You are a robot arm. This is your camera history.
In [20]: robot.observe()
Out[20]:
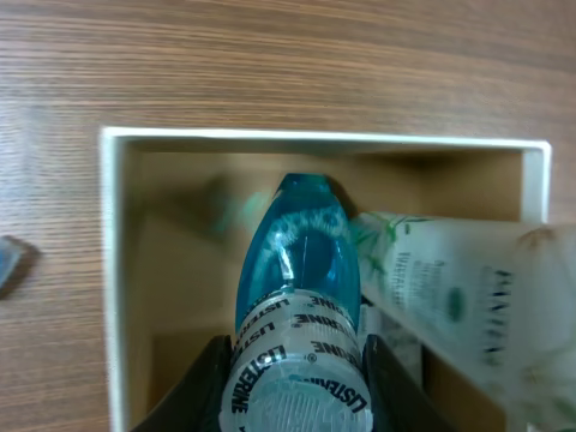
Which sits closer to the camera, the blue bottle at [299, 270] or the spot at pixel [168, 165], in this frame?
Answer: blue bottle at [299, 270]
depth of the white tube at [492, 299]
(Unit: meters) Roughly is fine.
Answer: 0.13
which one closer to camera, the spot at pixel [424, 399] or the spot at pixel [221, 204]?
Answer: spot at pixel [424, 399]
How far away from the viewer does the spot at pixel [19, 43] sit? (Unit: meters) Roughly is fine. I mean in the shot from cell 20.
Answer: 0.21
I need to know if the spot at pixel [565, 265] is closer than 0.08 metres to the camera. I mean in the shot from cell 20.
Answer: No.
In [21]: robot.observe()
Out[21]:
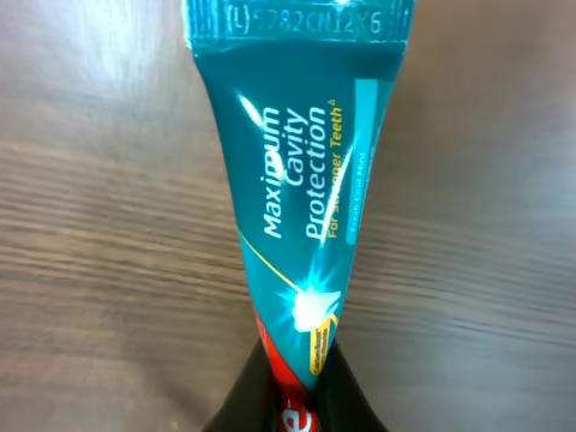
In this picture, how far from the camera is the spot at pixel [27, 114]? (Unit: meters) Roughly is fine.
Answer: 0.10
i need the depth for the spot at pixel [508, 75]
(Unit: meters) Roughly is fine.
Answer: 0.10
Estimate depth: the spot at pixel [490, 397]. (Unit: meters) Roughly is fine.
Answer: 0.15
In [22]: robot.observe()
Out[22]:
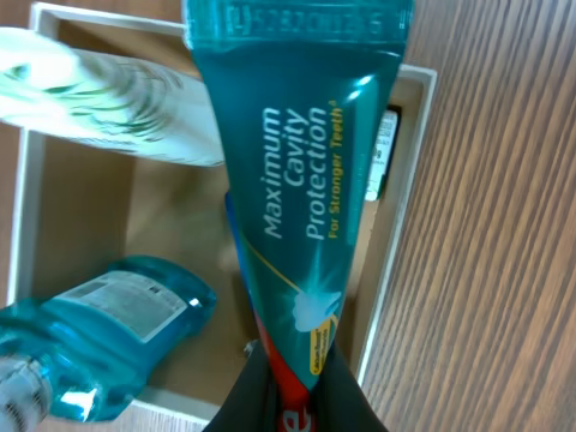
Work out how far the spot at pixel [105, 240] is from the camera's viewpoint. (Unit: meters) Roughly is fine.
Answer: 0.27
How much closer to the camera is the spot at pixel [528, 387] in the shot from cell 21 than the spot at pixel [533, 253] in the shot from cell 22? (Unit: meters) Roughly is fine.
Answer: 0.11
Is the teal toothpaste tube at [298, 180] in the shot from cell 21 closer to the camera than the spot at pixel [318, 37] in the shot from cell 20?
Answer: Yes.
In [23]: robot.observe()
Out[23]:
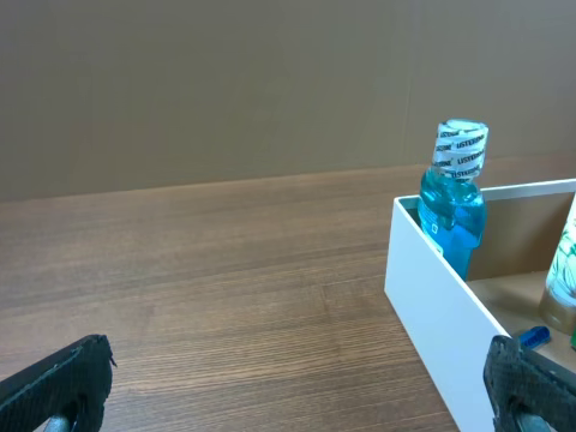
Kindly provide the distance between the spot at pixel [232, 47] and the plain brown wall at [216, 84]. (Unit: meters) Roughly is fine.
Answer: 0.05
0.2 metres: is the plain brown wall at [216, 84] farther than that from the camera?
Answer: Yes.
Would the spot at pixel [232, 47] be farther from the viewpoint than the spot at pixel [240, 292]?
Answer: Yes.
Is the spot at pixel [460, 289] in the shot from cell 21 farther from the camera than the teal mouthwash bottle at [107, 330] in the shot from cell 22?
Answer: No.
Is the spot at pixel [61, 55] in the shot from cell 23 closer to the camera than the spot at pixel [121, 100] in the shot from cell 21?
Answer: No.
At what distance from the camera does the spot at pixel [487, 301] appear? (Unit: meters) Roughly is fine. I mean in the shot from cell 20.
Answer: 0.14
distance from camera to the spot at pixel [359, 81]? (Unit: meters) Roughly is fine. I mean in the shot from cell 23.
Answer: 0.56
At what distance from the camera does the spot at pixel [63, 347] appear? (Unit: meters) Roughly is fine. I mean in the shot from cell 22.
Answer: 0.17
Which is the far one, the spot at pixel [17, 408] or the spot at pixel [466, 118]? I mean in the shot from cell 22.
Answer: spot at pixel [466, 118]
